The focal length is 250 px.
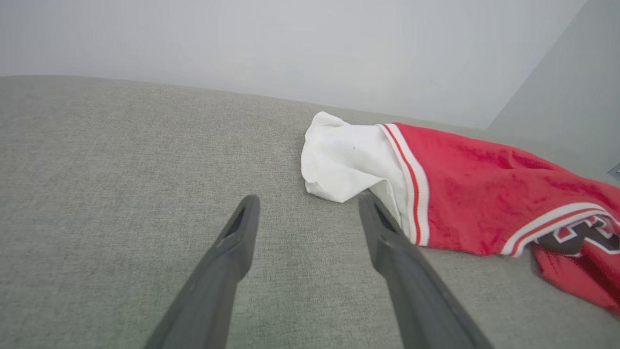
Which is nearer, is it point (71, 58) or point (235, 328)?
point (235, 328)

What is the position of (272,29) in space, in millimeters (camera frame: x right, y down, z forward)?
(-66, -251, 422)

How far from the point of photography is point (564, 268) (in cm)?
21.1

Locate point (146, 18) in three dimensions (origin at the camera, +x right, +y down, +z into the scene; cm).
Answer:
(-26.0, -24.8, 37.7)

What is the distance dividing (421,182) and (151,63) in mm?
477

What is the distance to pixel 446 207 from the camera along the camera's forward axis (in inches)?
8.19

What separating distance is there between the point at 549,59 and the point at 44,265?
91.4 cm

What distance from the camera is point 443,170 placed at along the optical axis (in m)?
0.220

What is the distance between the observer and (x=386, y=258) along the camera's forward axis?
0.079 m

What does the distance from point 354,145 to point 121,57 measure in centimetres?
44.2

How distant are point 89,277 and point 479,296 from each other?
25.5 centimetres

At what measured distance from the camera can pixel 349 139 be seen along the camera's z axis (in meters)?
0.237

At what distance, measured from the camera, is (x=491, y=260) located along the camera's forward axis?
0.690ft

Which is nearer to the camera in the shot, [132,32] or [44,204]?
[44,204]

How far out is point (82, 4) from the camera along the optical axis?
13.73 inches

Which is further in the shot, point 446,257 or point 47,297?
point 446,257

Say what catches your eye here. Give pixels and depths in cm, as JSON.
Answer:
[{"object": "garment", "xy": [469, 191], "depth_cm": 21.3}, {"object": "pale wall", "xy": [290, 38], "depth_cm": 43.8}]

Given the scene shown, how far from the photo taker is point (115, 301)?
13.4cm
